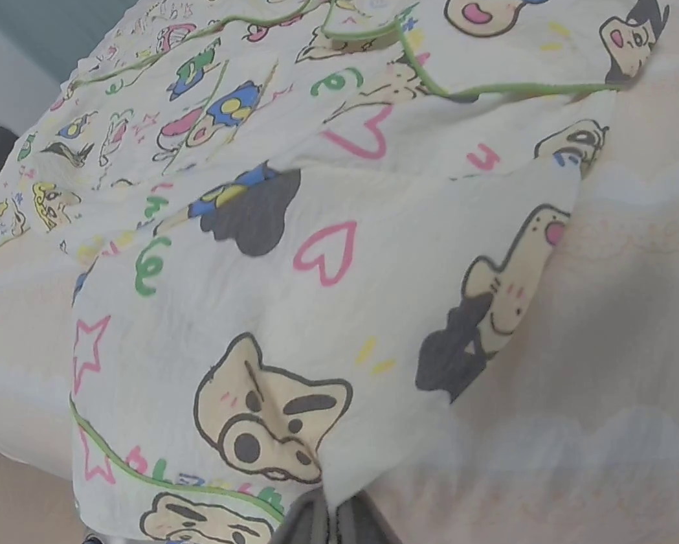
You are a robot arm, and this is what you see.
A string stretched from the point at (229, 475) to the point at (243, 106) would measure 0.167 meters.
The distance between the lens and the point at (51, 232) is 0.171 meters.
Ranking the point at (278, 173) and the point at (588, 274) by depth, the farther comes out as the point at (278, 173).
In the comparison between the point at (229, 475) and the point at (171, 82), the closer to the camera is the point at (229, 475).
In the depth comparison of the point at (529, 381) and the point at (243, 106), the closer one is the point at (529, 381).
